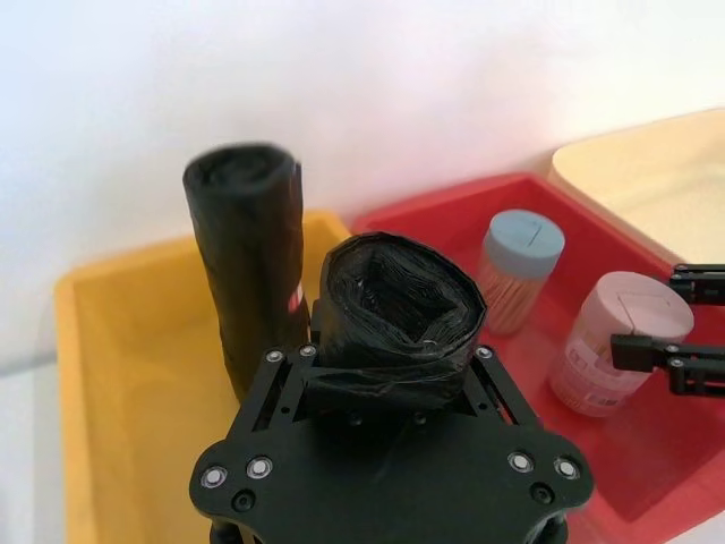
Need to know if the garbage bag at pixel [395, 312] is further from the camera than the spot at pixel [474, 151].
no
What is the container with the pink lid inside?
The red bin
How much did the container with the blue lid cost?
I can't tell its price from the photo.
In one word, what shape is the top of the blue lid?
Round
